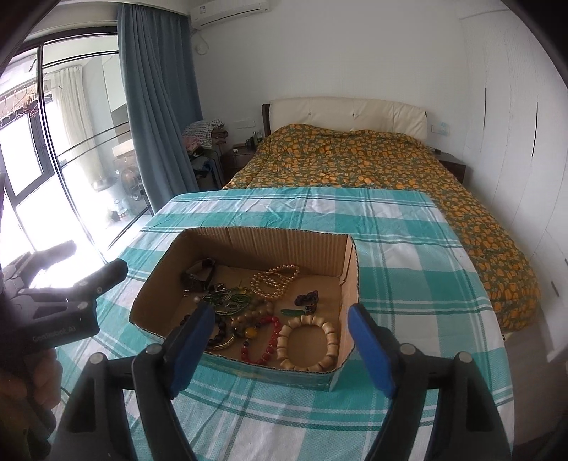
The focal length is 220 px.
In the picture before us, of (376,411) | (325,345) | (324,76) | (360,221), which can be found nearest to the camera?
(376,411)

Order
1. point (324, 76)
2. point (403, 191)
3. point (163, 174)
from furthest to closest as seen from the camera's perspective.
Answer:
point (324, 76) > point (163, 174) > point (403, 191)

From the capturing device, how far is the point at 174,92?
65.84 inches

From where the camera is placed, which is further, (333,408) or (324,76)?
(324,76)

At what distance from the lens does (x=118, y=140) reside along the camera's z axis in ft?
6.331

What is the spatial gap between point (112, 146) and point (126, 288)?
2.741 metres

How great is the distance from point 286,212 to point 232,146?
2242 millimetres

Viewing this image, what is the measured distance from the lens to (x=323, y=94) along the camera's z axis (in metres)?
1.837

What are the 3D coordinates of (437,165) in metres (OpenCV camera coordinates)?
(1.377, -0.696, 1.444)

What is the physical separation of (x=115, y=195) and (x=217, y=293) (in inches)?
113.56

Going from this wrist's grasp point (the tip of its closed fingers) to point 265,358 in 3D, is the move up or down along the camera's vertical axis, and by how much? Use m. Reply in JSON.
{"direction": "down", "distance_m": 0.115}

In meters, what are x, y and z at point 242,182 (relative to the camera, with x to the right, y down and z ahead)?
(-0.260, -0.441, 1.460)

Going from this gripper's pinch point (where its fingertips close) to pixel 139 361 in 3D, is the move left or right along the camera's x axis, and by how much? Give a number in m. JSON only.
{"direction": "left", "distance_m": 0.062}

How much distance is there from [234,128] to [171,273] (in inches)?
95.56

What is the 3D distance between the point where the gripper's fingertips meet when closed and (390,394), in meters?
0.082

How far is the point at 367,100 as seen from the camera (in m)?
1.696

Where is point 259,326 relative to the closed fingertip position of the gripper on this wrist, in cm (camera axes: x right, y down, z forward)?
(-3.1, 8.3, 17.5)

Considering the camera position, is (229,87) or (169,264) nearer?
(169,264)

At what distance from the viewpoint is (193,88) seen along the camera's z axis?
1.933 m

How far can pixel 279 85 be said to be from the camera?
73.23 inches

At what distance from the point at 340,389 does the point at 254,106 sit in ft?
8.378

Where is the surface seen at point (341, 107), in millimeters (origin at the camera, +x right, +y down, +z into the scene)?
(607, -1348, 1769)

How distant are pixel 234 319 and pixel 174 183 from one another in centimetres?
174.7

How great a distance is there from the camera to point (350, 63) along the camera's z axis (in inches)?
60.91

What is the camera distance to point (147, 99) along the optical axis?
47.77 inches

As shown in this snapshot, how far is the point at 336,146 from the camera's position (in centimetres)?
175.6

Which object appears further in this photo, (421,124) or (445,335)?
(421,124)
